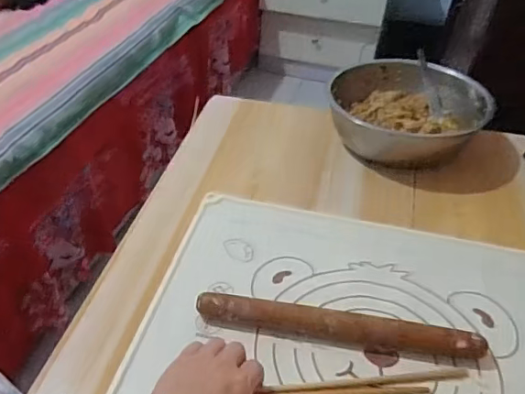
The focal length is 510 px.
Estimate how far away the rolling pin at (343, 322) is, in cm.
52.1
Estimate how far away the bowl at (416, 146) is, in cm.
78.5
